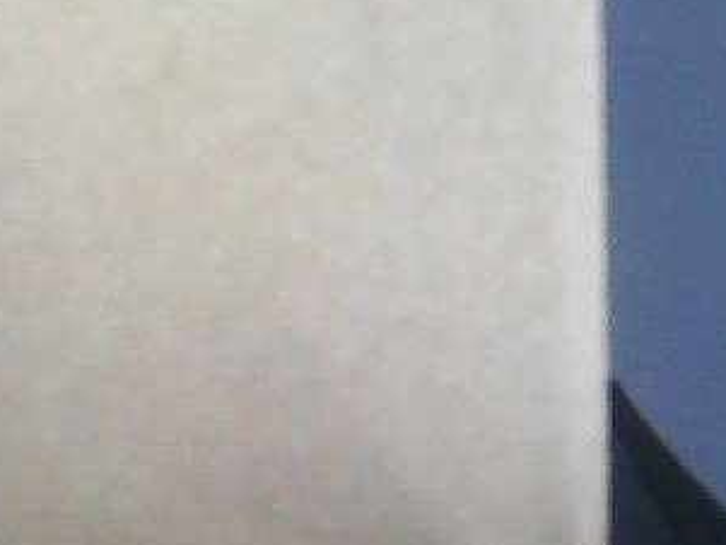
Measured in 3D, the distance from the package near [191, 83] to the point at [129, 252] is 13 mm.
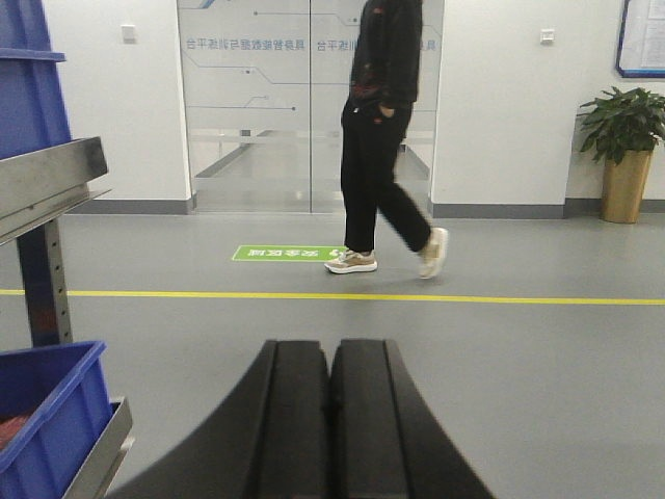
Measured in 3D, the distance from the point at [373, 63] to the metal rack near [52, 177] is 1732 mm.
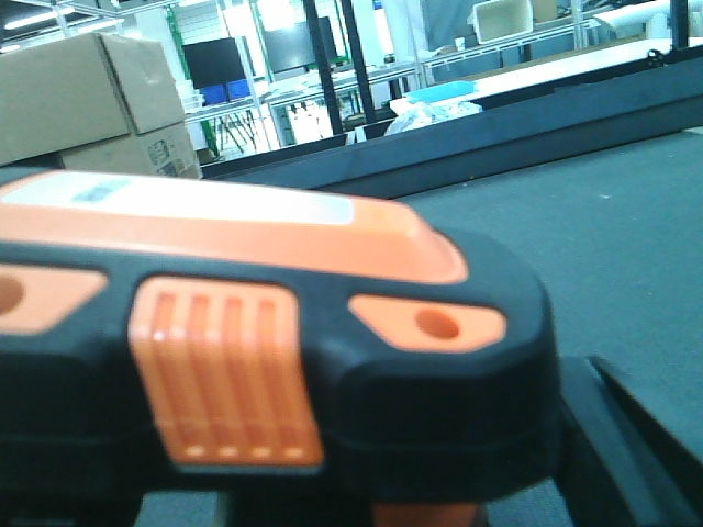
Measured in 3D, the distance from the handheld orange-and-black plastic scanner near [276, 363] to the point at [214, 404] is 9 mm.
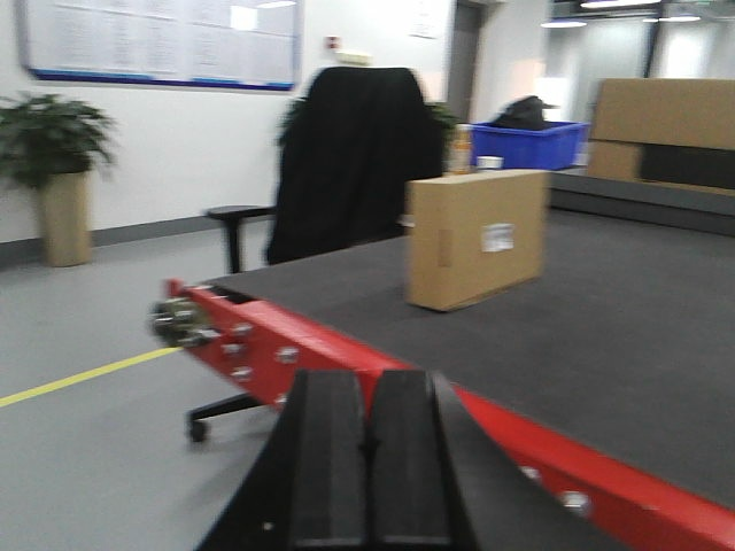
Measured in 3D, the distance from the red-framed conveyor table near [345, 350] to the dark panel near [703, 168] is 1194 mm.
